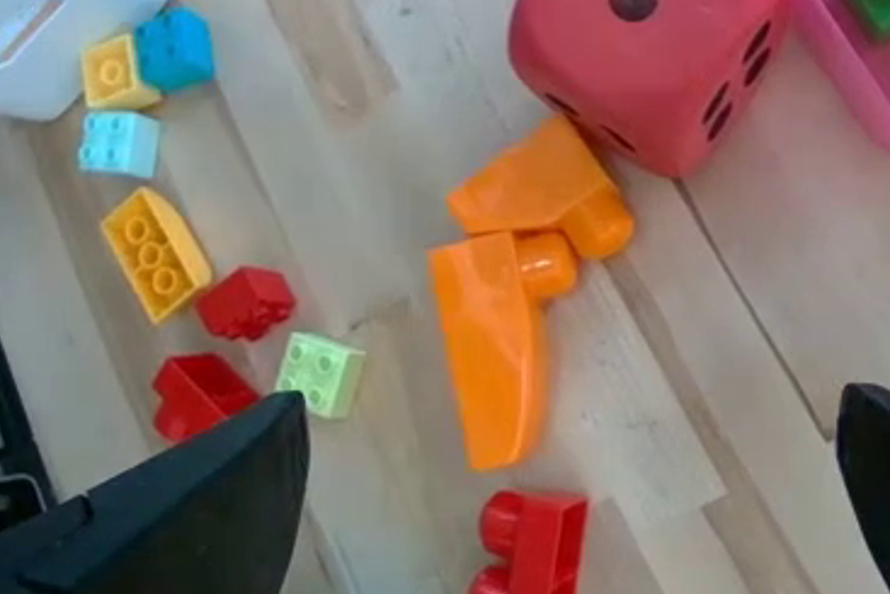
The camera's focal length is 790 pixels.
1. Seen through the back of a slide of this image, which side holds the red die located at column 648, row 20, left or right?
Left.
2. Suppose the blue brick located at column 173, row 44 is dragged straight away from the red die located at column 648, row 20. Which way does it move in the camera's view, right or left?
Left.
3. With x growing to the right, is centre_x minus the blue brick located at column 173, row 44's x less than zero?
No.
